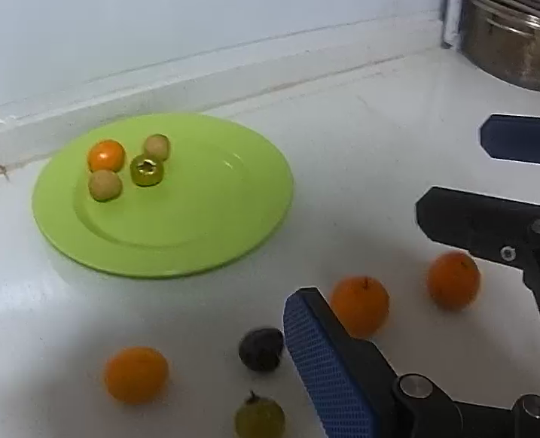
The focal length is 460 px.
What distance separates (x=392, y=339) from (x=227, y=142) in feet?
0.791

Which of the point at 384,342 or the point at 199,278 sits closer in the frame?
the point at 384,342

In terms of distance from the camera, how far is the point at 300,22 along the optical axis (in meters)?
0.545

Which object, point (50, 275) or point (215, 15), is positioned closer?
point (50, 275)

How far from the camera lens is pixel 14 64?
0.365m

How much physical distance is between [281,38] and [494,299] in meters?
0.388

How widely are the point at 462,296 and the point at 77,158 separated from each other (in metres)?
0.345

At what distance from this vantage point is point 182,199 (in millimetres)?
386

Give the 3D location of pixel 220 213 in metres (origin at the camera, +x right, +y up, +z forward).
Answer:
(-0.040, 0.005, 0.376)

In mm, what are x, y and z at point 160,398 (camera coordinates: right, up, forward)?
(-58, -107, 253)

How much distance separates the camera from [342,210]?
39.7 cm

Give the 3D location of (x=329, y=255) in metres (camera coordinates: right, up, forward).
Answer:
(0.046, -0.028, 0.355)

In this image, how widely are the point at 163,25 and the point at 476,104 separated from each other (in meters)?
0.424

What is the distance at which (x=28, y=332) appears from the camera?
27.2 cm

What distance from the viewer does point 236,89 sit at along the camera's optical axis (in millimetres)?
526

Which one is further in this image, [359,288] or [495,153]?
[359,288]

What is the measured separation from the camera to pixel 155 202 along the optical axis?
37.9cm

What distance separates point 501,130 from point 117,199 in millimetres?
304

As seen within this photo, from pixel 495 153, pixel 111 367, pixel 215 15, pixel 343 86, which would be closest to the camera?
pixel 495 153

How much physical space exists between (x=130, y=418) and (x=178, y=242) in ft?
0.474

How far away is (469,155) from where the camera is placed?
18.90 inches

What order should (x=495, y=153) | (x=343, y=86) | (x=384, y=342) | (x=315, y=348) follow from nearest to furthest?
(x=315, y=348)
(x=495, y=153)
(x=384, y=342)
(x=343, y=86)

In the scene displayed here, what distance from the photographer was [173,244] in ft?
1.122
